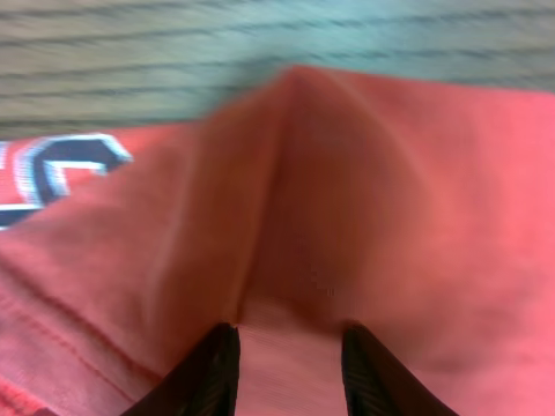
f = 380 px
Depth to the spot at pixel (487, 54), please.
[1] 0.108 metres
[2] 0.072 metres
[1] 0.108 metres
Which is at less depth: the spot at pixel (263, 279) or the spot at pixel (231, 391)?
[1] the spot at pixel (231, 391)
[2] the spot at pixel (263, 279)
[1] the spot at pixel (231, 391)
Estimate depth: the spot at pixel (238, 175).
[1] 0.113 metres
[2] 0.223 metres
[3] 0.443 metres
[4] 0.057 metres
[1] 0.113 metres
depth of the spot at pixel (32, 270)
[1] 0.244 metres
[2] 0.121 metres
[2] 0.121 metres
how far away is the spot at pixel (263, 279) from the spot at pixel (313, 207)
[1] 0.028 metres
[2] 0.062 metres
[1] 0.028 metres
